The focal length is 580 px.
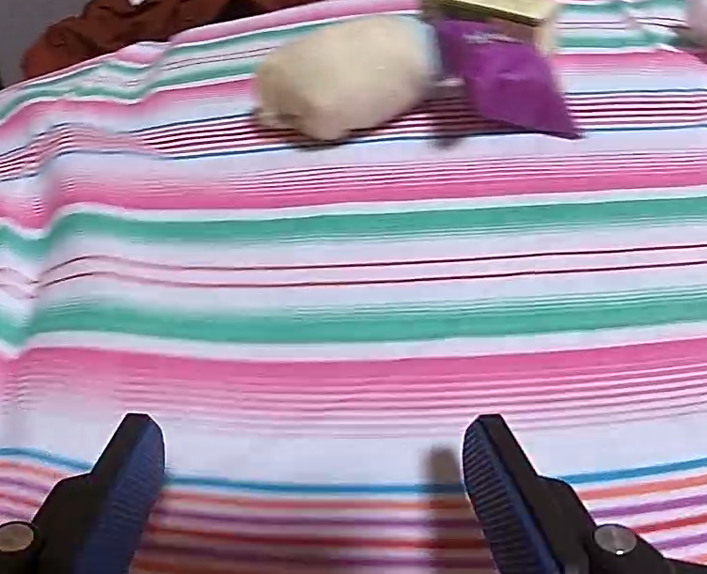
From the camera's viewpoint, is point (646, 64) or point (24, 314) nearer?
point (24, 314)

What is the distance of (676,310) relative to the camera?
0.517 feet

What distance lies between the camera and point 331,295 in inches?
7.18

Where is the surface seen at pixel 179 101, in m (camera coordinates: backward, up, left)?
(-0.290, 0.100, 0.093)

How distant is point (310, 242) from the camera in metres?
0.200

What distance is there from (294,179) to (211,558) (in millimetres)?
147

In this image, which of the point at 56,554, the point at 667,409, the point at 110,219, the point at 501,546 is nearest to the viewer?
the point at 56,554

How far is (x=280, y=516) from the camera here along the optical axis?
0.441 feet

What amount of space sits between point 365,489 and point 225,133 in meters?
0.183

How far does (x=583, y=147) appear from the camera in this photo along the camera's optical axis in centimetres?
21.6

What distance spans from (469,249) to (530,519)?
0.117 m

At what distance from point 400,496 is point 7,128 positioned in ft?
1.120

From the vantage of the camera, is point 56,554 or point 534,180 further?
point 534,180

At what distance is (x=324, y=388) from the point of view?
0.159 meters

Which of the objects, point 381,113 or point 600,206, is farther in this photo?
point 381,113

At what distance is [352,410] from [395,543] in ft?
0.130

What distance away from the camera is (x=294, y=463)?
0.472 ft

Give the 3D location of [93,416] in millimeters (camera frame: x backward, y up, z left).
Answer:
(-160, -40, 79)

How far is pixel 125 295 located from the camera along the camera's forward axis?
0.624ft

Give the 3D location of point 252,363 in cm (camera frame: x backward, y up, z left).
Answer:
(-16.8, -2.3, 3.0)

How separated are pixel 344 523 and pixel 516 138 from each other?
16.6 cm

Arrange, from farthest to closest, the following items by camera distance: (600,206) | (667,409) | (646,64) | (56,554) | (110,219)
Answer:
1. (646,64)
2. (110,219)
3. (600,206)
4. (667,409)
5. (56,554)

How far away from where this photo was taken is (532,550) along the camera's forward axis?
0.076 m
